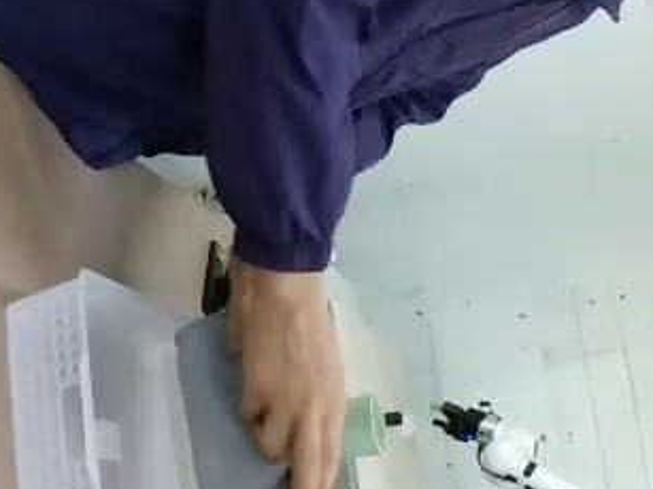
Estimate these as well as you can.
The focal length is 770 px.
excess range of the surface at (x=588, y=390) relative to the surface at (x=269, y=213) ... 3.0 metres
excess range of the surface at (x=454, y=334) relative to the surface at (x=26, y=103) ... 3.1 metres
d(the surface at (x=600, y=179), the surface at (x=26, y=103)) ... 3.4 metres
depth of the surface at (x=600, y=179) ... 3.7 metres
the surface at (x=494, y=156) depth estimate ... 3.9 metres
the surface at (x=486, y=232) camera distance ... 3.8 metres
3D dist the surface at (x=454, y=334) to the surface at (x=269, y=213) ... 3.3 metres
